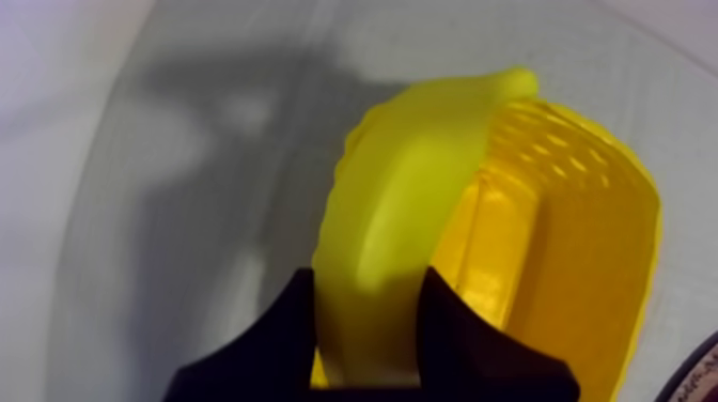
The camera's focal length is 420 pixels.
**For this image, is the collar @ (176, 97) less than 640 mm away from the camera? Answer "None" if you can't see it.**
None

